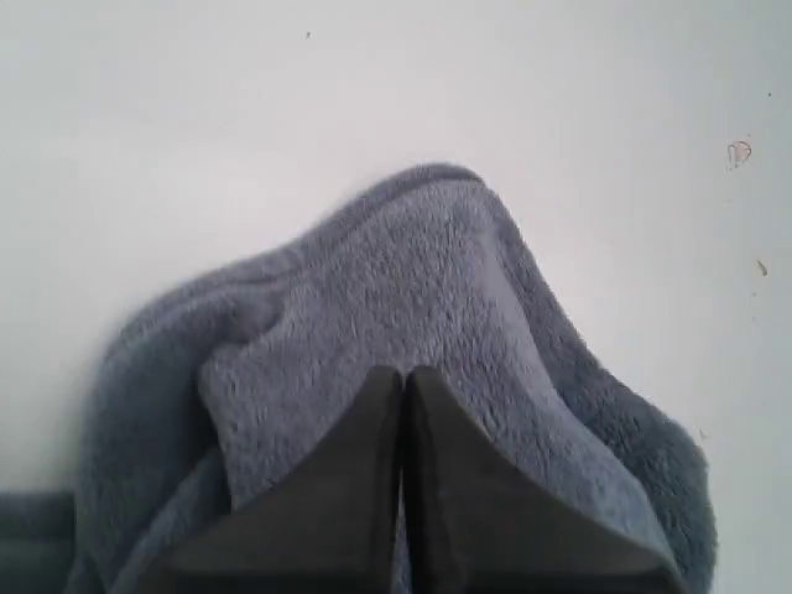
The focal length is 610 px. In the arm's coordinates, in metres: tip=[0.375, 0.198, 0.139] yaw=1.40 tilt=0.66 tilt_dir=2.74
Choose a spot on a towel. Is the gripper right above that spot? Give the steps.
Towel: pixel (224, 383)
Spot straight below the gripper: (328, 445)
Error right in the image: about -0.042 m
Error up in the image: about 0.020 m
Image right, in the arm's axes = (cos(yaw), sin(yaw)) = (cos(1.40), sin(1.40)) = (0.170, 0.985)
Image up, in the arm's axes = (-sin(yaw), cos(yaw)) = (-0.985, 0.170)
Move = error right * image right + error up * image up = -0.042 * (0.170, 0.985) + 0.020 * (-0.985, 0.170) = (-0.027, -0.038) m
Goal = tip + move = (0.375, 0.198) + (-0.027, -0.038) = (0.348, 0.160) m
Length of the move = sqrt((-0.027)^2 + (-0.038)^2) = 0.047 m
Lined up (within 0.02 m)? 0.047 >= 0.02, so no
